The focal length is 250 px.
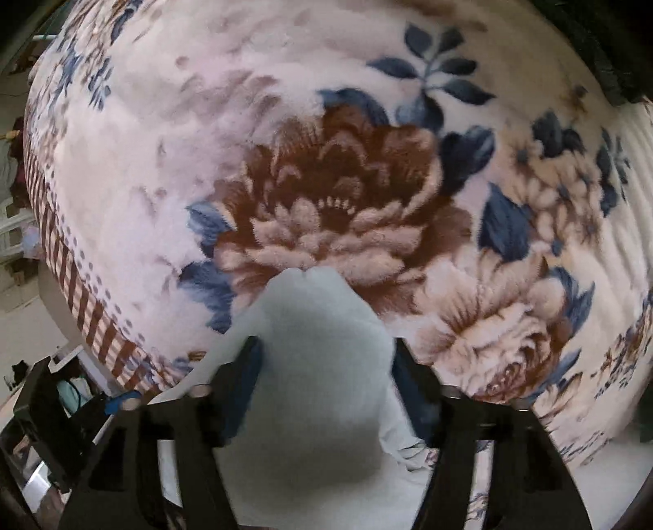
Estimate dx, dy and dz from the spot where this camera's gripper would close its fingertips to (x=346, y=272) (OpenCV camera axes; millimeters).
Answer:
(14, -39, 42)

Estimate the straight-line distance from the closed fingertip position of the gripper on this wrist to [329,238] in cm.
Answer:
7.1

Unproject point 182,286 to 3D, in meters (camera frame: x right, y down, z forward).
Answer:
(-0.125, 0.010, 0.198)

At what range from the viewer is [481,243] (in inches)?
5.79

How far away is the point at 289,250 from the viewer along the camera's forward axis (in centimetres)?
17.4

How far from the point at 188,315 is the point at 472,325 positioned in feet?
0.80

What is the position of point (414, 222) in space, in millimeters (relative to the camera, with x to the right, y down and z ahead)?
(58, -34, 152)

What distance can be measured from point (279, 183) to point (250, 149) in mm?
33

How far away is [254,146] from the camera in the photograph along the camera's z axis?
149mm

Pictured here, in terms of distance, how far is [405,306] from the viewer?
0.17 metres

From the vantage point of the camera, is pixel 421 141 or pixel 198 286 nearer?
pixel 421 141

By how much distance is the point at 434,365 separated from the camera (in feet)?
0.61

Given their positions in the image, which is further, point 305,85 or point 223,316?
point 223,316

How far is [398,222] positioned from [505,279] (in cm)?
9.3

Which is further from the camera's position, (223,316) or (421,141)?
(223,316)

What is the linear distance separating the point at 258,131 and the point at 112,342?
1.091ft

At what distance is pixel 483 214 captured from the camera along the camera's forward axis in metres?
0.14

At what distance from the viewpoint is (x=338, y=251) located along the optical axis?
0.17m

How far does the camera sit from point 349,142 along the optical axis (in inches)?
5.50

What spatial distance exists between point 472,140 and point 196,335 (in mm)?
276

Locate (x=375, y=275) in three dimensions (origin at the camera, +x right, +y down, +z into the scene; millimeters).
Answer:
(35, 0, 169)

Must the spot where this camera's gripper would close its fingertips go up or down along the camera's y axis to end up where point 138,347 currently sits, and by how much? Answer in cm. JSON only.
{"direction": "down", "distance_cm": 5.3}

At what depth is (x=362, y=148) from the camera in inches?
5.51

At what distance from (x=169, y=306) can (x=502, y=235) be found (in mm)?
285

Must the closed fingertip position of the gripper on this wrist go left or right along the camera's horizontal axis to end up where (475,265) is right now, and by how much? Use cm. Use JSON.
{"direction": "right", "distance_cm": 10.4}
